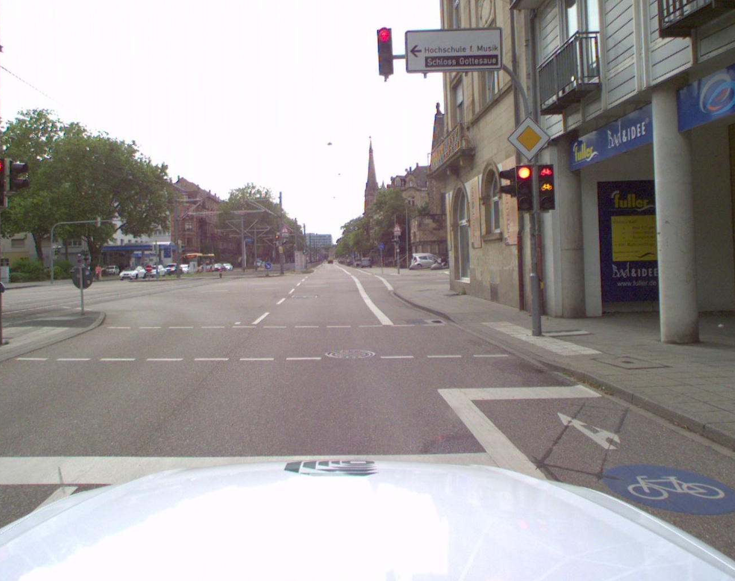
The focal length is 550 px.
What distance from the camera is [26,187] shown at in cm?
923

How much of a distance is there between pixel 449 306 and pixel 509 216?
295 cm

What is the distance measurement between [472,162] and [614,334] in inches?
368

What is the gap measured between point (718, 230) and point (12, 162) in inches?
567

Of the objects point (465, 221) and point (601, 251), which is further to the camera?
point (465, 221)

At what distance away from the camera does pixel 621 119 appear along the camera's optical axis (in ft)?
33.1

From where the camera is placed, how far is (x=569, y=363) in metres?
7.43

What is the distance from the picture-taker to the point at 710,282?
506 inches

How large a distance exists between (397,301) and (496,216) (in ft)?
16.8

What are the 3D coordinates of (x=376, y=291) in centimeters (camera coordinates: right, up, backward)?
(31, 1, -2554)

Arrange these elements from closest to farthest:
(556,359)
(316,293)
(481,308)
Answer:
(556,359), (481,308), (316,293)

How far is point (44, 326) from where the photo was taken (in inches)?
455

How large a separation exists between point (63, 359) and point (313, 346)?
3.86m

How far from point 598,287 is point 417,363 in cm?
670

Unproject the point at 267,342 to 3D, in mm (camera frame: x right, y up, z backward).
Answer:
(-1838, -900, -9801)

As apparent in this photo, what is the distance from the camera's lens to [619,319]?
469 inches

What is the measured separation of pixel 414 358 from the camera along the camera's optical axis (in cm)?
821

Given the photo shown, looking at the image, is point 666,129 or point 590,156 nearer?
point 666,129

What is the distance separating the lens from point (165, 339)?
9.94 metres

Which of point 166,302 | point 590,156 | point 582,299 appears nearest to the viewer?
point 590,156

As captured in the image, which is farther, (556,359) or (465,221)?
(465,221)

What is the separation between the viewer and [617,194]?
12671mm

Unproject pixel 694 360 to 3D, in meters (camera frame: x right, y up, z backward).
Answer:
(4.07, -0.85, -7.40)
